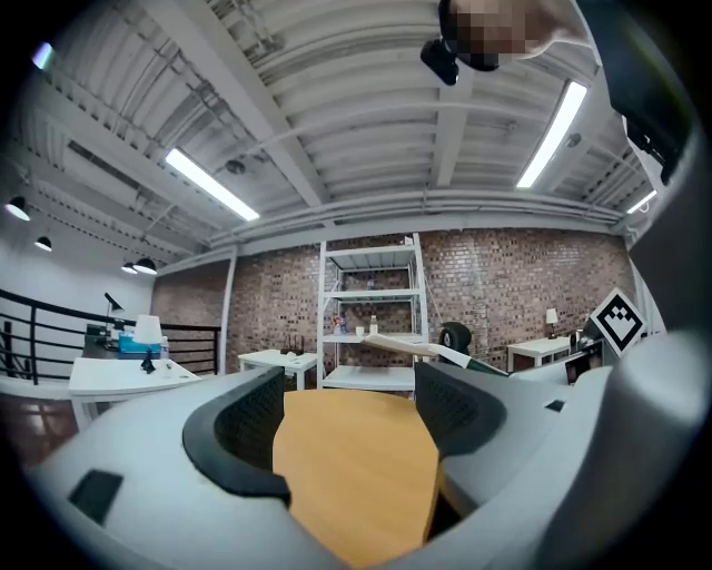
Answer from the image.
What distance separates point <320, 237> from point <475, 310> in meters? 2.43 m.
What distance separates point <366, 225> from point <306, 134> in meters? 1.44 m.
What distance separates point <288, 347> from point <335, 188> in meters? 2.43 m.
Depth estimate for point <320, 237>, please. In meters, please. 2.58 m.
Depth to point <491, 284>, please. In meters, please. 1.84 m.
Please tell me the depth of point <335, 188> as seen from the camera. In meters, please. 2.22 m.
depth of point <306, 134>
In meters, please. 1.37 m.
